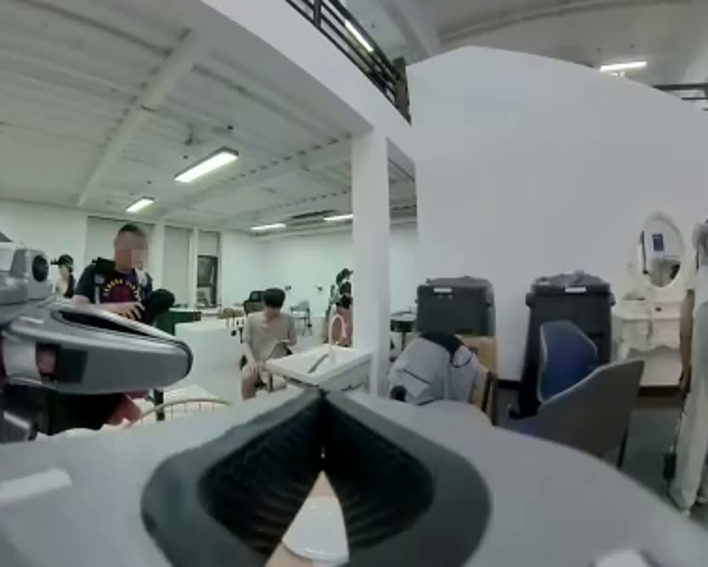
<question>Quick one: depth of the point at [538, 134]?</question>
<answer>233.4 centimetres</answer>
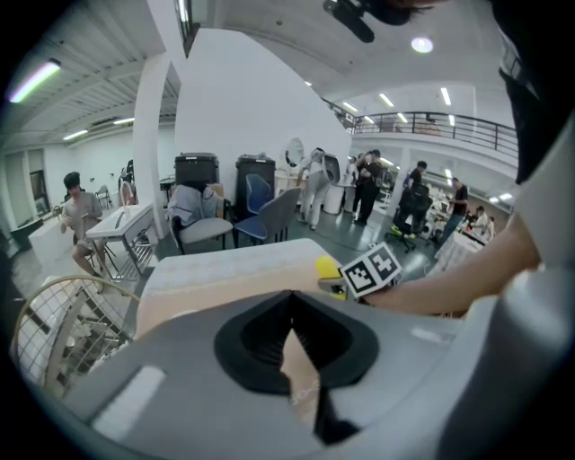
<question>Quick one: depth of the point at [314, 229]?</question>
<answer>236.6 centimetres</answer>
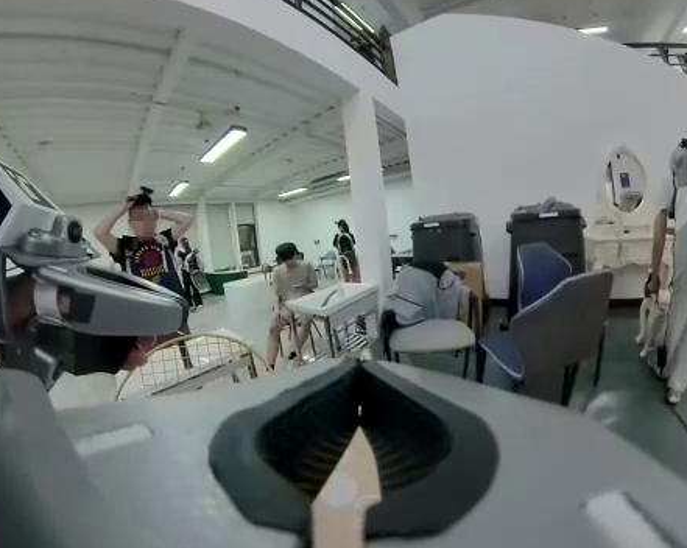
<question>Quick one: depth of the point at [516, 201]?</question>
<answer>197.3 centimetres</answer>
